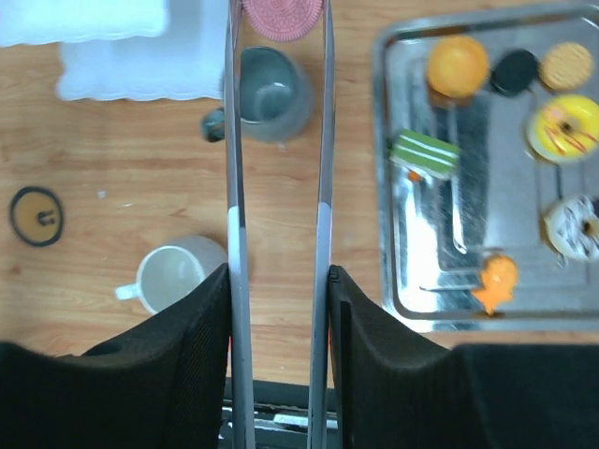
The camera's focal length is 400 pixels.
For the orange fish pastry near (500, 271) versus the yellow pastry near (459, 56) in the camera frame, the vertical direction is down.
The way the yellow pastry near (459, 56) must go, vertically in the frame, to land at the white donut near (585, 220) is down.
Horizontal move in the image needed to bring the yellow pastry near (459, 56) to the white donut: right.
